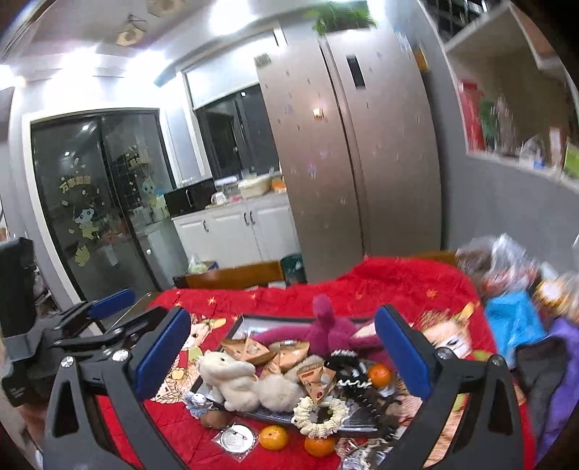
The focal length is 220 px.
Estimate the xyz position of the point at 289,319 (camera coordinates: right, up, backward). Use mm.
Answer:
(12, -152, -419)

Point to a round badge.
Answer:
(235, 439)

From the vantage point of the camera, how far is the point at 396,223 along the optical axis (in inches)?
45.14

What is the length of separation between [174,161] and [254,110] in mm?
1061

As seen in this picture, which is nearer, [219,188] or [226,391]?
[226,391]

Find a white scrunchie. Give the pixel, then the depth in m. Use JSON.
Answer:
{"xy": [320, 416], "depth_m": 0.217}

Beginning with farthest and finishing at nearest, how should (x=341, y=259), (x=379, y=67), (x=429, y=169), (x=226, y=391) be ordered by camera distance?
(x=341, y=259) > (x=429, y=169) > (x=379, y=67) > (x=226, y=391)

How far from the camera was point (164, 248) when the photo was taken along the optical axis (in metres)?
2.13

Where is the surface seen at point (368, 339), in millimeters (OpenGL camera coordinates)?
(114, -131, -262)

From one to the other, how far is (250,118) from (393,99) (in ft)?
4.80

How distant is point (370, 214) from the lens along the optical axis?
1172 millimetres

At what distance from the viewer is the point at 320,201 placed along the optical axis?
1225mm

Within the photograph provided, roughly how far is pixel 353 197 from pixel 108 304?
1.19 m

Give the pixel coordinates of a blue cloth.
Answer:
(514, 322)

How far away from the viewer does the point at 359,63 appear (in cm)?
82.1

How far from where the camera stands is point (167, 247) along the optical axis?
2.17 meters

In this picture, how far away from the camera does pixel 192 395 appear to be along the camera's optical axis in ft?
0.87

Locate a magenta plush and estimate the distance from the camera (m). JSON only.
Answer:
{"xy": [326, 333], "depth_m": 0.299}

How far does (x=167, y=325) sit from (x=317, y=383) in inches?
8.37

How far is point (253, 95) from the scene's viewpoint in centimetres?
180.0

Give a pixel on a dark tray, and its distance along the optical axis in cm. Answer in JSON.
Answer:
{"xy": [239, 324], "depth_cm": 44.5}

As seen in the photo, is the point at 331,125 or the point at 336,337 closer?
the point at 336,337

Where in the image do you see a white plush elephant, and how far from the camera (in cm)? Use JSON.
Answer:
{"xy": [232, 380], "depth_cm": 25.2}
